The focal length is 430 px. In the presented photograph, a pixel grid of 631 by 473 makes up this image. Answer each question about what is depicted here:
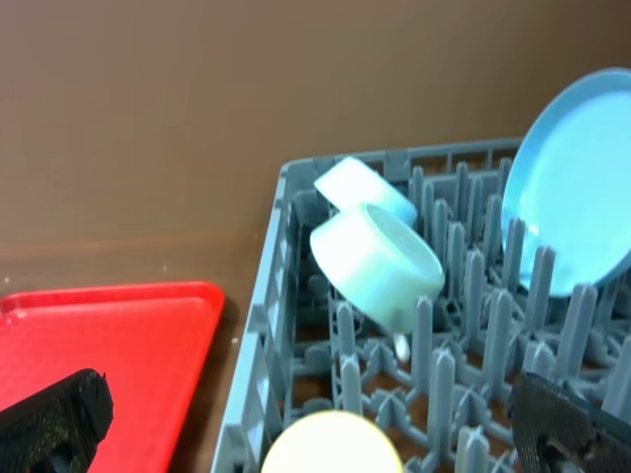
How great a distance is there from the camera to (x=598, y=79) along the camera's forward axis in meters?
0.35

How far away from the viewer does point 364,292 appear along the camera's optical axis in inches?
12.11

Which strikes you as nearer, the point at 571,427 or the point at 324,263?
the point at 571,427

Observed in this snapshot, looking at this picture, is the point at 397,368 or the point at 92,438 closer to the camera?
the point at 92,438

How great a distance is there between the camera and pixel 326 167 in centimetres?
55.5

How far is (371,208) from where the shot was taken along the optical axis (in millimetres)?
347

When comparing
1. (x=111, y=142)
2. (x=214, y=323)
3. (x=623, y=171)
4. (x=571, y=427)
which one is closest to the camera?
(x=571, y=427)

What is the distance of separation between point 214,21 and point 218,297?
1.072 ft

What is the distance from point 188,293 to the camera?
18.58 inches

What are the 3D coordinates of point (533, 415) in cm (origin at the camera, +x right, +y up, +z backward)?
(4.4, -3.6, -8.6)

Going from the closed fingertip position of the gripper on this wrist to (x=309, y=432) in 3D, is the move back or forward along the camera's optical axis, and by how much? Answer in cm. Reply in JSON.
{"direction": "forward", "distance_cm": 8.8}

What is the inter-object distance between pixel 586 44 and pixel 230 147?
0.46 meters

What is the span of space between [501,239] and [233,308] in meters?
0.29

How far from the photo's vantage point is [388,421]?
287 mm

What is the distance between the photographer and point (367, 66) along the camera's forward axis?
52.3 cm

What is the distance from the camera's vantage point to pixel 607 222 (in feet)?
1.09

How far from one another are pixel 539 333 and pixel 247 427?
0.849ft

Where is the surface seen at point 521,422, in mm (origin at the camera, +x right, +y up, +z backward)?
(44, -40, -91)

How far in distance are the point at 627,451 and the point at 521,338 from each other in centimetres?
28.9

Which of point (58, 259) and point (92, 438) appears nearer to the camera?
point (92, 438)

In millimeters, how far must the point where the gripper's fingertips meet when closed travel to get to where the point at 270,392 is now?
180

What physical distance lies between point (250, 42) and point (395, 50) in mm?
175

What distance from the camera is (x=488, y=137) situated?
21.99 inches

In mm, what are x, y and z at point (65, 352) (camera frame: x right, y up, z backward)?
(-246, -114, -411)

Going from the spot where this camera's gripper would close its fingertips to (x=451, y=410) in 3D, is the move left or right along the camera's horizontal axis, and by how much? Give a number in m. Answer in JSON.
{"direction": "right", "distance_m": 0.082}

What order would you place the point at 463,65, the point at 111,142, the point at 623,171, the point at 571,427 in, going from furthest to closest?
the point at 111,142 > the point at 463,65 > the point at 623,171 > the point at 571,427

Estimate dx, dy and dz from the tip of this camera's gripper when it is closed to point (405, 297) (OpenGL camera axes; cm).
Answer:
(6.7, -1.0, -21.6)
